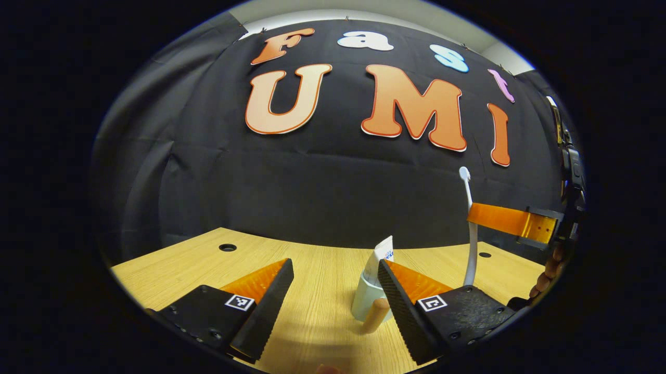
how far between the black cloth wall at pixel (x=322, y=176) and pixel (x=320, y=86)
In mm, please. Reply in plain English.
The real-world distance between the black cloth wall at pixel (x=322, y=176) and pixel (x=320, y=86) is approximately 359 mm.
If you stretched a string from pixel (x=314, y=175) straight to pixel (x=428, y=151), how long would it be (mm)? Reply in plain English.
The segment joining pixel (x=314, y=175) and pixel (x=428, y=151) has a length of 387 mm.
